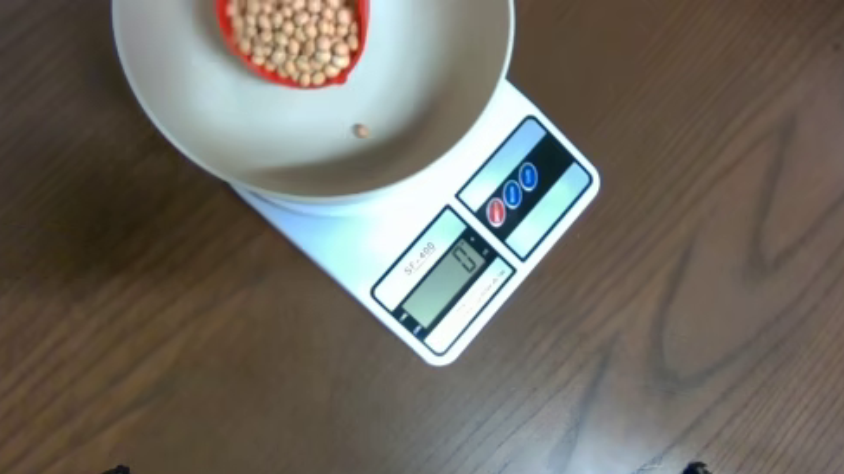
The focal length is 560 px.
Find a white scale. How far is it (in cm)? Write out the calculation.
Location: (434, 253)
Opposite edges: (340, 282), (514, 88)
Span in pixels = sqrt((514 - 340)**2 + (282 - 88)**2) = 261 px
Real span ~ 15.1 cm
Depth = focal length * real span / span in pixels = 560 * 15.1 / 261 = 32.4 cm
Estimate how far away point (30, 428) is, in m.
0.31
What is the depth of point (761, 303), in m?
0.35
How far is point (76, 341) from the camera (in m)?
0.31
